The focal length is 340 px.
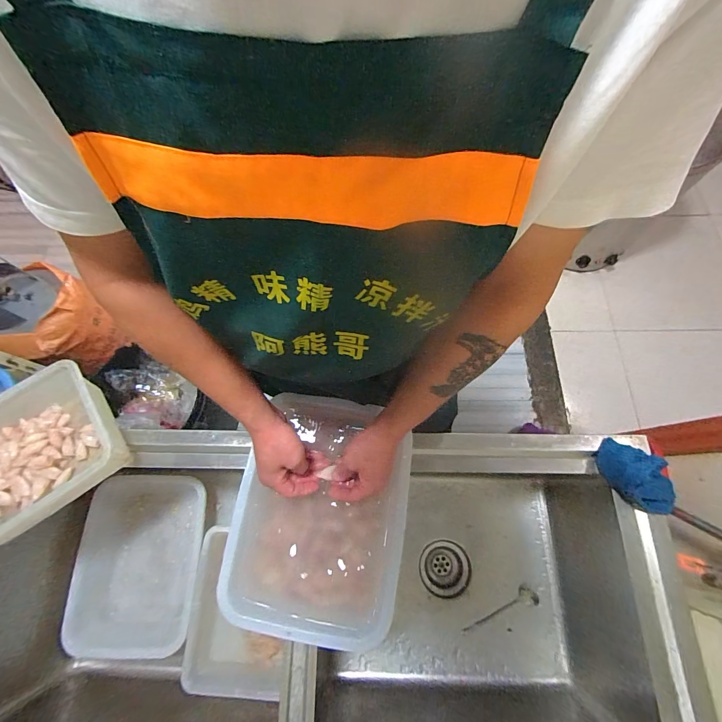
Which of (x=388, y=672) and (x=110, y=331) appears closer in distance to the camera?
(x=388, y=672)

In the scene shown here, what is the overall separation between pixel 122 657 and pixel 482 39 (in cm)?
104.8

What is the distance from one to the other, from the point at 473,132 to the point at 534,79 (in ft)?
0.11

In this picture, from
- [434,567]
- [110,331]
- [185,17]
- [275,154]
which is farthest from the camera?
[110,331]

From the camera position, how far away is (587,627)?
66.3 centimetres

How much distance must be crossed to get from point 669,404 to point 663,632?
135.1cm

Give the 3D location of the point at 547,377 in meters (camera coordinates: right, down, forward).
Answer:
(0.780, 0.070, 1.443)

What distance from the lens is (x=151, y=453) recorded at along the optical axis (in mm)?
642

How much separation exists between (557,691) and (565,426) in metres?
0.86

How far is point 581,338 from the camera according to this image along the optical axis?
150.8cm

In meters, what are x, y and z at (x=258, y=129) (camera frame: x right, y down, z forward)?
(-0.054, -0.123, 0.183)

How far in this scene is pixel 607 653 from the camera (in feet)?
2.00

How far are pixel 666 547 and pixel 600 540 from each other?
9.3cm

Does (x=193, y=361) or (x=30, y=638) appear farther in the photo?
(x=30, y=638)

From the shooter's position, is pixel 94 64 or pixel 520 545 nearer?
pixel 94 64

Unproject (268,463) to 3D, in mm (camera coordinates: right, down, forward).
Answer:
(-129, 144, 482)

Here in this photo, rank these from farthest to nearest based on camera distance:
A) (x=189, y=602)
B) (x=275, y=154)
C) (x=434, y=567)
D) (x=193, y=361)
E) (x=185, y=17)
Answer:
(x=434, y=567) → (x=189, y=602) → (x=193, y=361) → (x=275, y=154) → (x=185, y=17)

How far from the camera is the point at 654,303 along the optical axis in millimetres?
1725

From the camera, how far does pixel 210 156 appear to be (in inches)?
7.55

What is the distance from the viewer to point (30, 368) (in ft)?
2.87

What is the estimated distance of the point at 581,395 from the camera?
1399mm

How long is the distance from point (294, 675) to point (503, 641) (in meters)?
0.47

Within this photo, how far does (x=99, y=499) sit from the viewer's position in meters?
0.75
